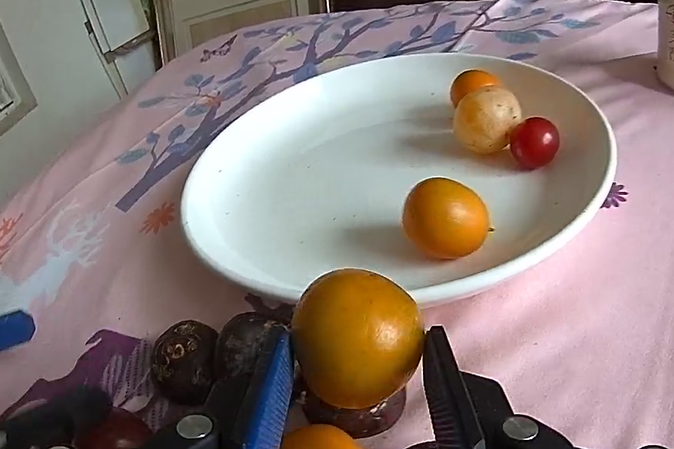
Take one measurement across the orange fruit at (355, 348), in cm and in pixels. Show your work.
Actual size ≈ 3.7 cm
Edges: (351, 408), (362, 270)
Size in the image = √((362 - 351)² + (408 - 270)²) = 138 px
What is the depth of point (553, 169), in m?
0.25
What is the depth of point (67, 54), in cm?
117.5
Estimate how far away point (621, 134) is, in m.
0.28
